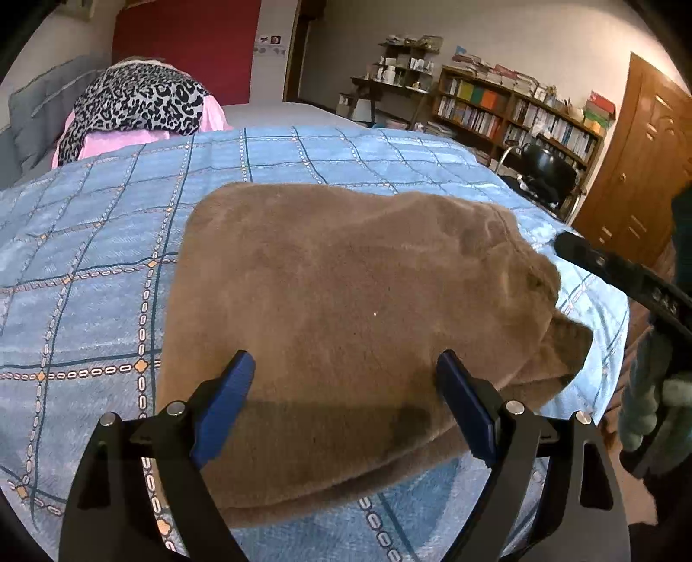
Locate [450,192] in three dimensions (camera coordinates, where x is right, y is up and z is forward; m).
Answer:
(0.236, 0.199, 0.524)

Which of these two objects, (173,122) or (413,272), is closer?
(413,272)

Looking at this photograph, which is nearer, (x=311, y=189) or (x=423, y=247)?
(x=423, y=247)

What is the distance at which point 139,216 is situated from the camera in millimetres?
298

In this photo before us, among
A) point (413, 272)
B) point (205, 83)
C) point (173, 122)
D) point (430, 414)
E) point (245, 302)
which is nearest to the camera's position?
point (430, 414)

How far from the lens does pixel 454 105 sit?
2.030m

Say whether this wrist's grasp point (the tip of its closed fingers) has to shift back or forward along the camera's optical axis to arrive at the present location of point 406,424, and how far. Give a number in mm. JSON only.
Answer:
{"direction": "back", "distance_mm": 24}

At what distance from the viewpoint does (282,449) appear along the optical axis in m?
0.096

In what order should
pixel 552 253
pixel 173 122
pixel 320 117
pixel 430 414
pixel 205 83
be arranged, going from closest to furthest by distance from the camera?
pixel 430 414 → pixel 552 253 → pixel 173 122 → pixel 320 117 → pixel 205 83

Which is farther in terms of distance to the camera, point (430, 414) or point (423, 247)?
point (423, 247)

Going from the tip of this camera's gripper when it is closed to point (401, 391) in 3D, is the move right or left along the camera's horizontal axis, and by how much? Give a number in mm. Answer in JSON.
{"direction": "right", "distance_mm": 28}

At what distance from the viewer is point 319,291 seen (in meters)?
0.146

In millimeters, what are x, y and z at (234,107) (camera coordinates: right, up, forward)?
(-989, 1604, 1893)

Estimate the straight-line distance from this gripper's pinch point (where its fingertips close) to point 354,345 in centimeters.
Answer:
0.7

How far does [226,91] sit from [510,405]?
365.2cm

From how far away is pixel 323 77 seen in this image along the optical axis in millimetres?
3713

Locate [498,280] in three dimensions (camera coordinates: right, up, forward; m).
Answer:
(0.110, 0.002, 0.164)

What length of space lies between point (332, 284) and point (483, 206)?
0.167m

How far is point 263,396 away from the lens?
0.108m

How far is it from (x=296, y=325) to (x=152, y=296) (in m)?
0.182

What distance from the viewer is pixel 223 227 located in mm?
170

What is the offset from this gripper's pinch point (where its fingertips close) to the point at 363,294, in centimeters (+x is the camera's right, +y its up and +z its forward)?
(1.2, 2.8, 1.8)

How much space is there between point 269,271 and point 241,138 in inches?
21.08

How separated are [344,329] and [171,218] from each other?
31.5cm

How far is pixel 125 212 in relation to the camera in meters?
0.300

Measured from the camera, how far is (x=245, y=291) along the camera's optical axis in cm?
13.9

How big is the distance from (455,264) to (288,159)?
46.0 centimetres
